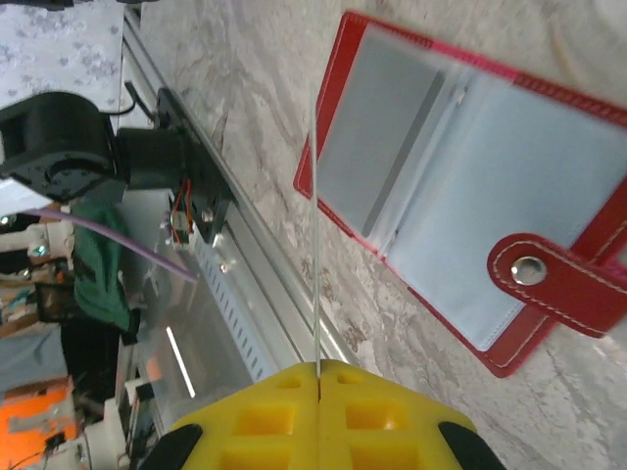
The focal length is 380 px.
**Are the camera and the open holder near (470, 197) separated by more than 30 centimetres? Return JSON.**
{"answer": false}

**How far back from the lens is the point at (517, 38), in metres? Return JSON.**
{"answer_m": 0.139}

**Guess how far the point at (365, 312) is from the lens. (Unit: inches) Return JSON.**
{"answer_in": 8.7}

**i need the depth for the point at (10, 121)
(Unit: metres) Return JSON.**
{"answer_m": 0.292}

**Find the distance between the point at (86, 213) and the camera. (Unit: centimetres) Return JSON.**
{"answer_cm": 66.7}

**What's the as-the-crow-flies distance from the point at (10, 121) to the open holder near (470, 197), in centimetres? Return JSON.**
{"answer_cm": 33.6}

